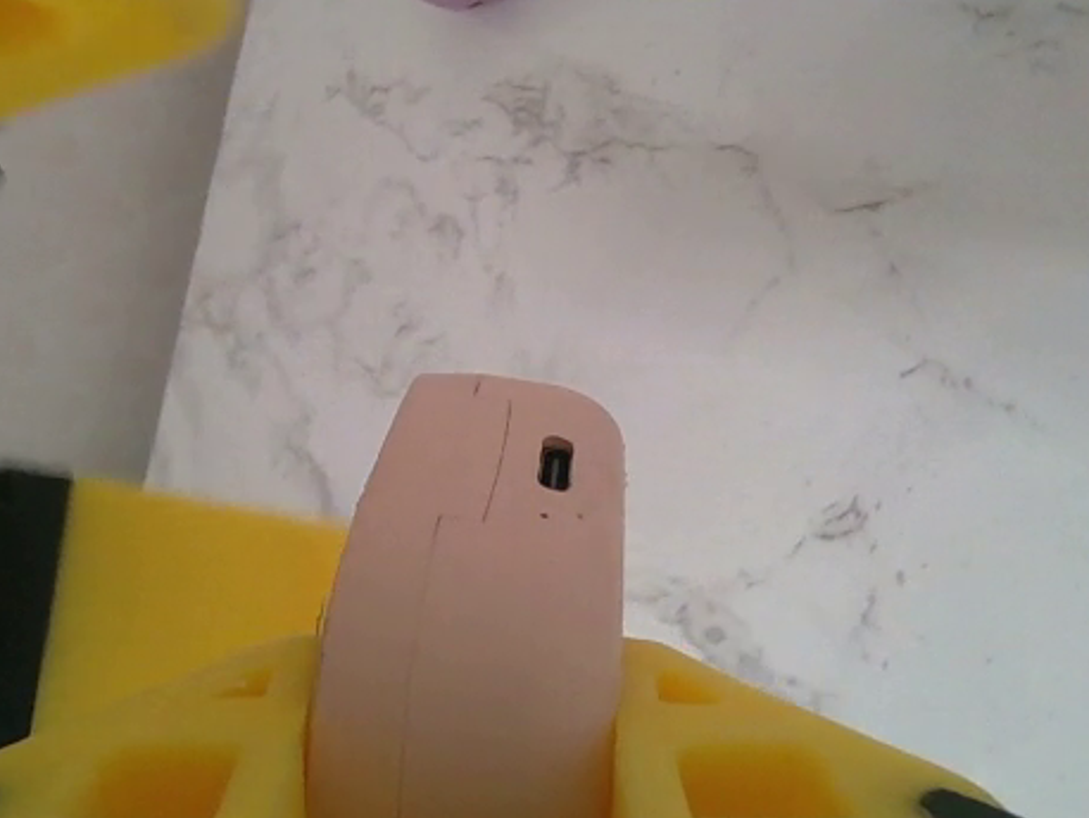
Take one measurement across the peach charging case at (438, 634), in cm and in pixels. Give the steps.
Actual span ≈ 2.5 cm
Edge pixels: (320, 633), (622, 638)
Span in pixels = √((622 - 320)² + (638 - 633)²) = 302 px
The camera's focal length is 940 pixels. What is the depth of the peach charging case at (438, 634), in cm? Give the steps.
Distance = focal length × actual span / span in pixels = 940 × 2.5 / 302 = 7.8 cm
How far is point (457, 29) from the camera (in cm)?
36.8
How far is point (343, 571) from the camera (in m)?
0.079
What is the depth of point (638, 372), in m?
0.262
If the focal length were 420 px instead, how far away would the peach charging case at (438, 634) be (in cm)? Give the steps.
Distance = focal length × actual span / span in pixels = 420 × 2.5 / 302 = 3.5 cm
